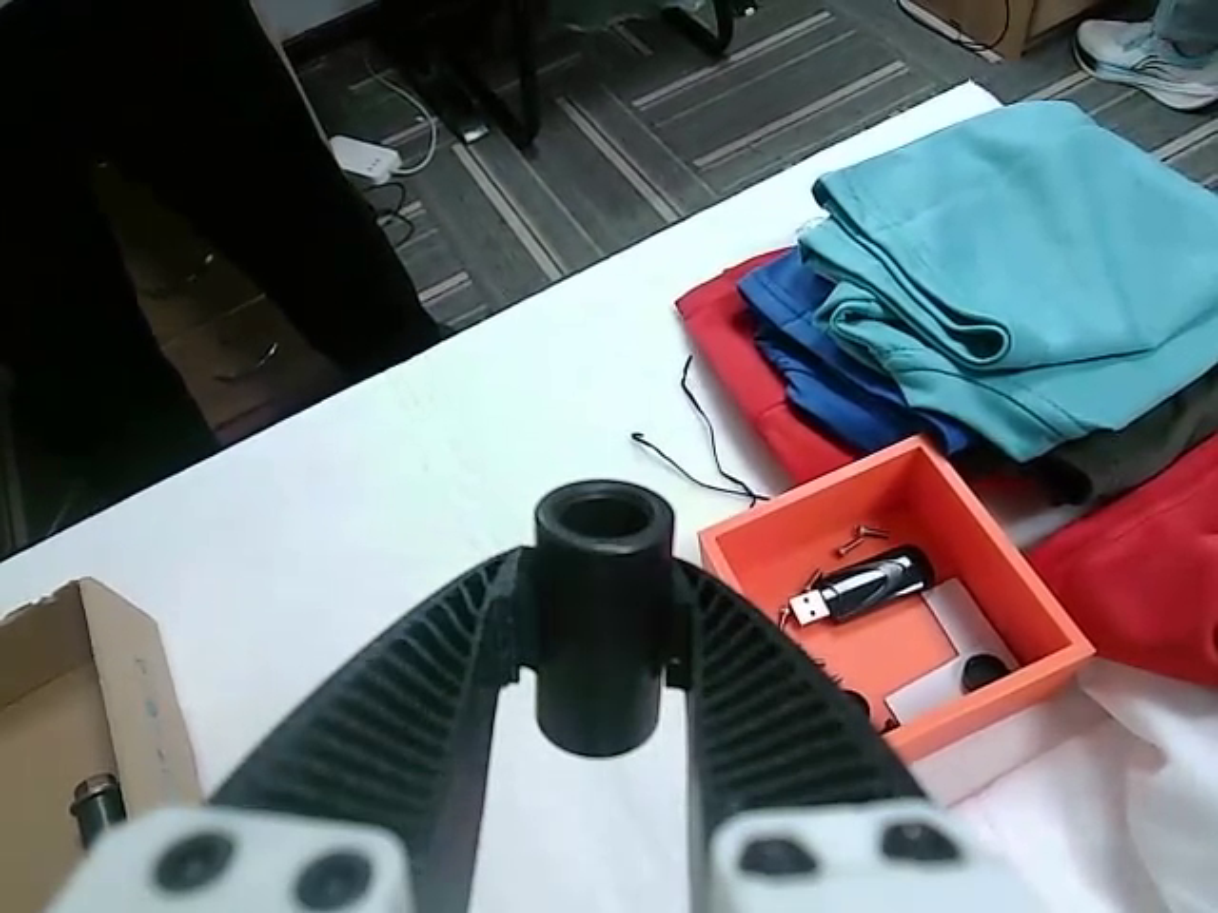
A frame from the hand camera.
### The USB stick and the black sleeve: which one is nearer to the camera?
the black sleeve

### Measure how far the USB stick at (x=857, y=581) and the black sleeve at (x=604, y=657) are from each other.
approx. 234 mm

### Any idea how wide the USB stick is?
approx. 18 mm

